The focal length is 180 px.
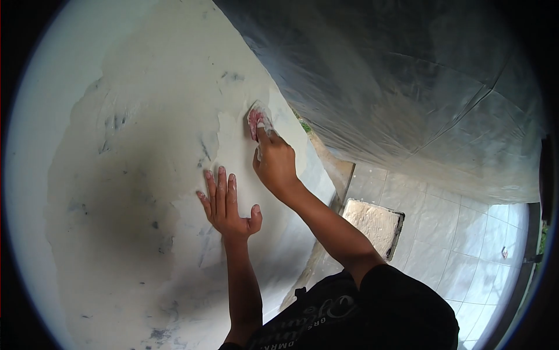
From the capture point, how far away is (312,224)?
34.5cm

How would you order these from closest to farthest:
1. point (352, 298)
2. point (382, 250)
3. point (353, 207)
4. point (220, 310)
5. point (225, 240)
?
point (352, 298), point (225, 240), point (220, 310), point (382, 250), point (353, 207)

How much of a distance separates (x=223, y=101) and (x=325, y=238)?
1.092 ft

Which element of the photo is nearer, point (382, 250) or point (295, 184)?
point (295, 184)

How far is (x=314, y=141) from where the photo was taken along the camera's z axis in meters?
1.805

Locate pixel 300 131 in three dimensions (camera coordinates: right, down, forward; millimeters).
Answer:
(65, -149, 535)

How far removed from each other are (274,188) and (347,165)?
4.653ft

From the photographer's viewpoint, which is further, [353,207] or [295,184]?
[353,207]

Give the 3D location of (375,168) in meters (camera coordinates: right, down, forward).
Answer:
(0.853, -0.094, 1.428)

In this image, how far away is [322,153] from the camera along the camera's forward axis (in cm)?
173.5

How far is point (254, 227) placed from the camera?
0.320 metres

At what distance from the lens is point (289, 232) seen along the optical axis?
679 mm

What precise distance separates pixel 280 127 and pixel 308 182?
0.295 m

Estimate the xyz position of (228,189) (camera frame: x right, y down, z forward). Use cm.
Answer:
(-8.3, 1.6, 28.9)

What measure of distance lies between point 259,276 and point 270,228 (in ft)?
0.656

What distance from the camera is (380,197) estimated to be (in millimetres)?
1302

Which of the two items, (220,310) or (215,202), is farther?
(220,310)

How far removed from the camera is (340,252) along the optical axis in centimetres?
33.8

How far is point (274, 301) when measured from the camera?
80.7 cm

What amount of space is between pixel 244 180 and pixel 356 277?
318 mm

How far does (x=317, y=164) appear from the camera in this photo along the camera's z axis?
28.31 inches

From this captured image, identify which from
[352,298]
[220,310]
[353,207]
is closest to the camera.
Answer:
[352,298]

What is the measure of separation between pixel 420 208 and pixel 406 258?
419 mm
